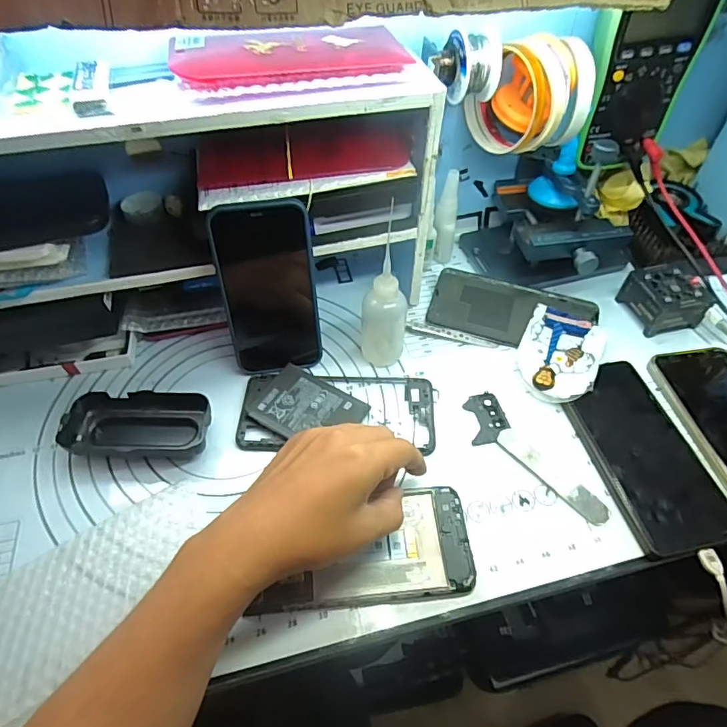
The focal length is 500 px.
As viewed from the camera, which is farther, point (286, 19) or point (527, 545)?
point (527, 545)

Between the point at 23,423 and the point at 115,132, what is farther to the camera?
the point at 23,423

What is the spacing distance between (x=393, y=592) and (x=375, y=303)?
215mm

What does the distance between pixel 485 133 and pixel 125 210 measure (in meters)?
0.323

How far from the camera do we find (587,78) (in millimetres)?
388

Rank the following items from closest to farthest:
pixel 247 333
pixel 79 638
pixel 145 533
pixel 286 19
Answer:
pixel 286 19 < pixel 79 638 < pixel 145 533 < pixel 247 333

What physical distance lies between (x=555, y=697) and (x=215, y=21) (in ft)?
3.592

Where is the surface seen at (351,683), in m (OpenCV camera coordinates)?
(-0.015, 0.386, 0.599)

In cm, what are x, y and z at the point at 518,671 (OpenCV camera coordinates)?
(21.9, 43.5, 70.2)

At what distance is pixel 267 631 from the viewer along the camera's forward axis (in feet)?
1.034

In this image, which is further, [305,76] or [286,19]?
[305,76]

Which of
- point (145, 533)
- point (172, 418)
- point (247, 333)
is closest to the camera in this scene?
point (145, 533)

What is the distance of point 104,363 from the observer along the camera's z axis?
44.7cm

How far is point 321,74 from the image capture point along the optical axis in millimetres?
332

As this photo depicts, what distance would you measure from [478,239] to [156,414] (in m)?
0.380

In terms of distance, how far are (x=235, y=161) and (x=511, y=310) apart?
0.921ft

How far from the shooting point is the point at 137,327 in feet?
1.484

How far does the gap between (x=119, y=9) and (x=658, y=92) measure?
1.440ft

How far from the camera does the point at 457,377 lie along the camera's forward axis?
442mm

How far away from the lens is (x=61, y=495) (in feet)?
1.219

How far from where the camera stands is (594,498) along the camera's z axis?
37.1 centimetres

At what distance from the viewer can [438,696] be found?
718 millimetres

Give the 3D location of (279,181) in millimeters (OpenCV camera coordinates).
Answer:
(-65, -139, 381)
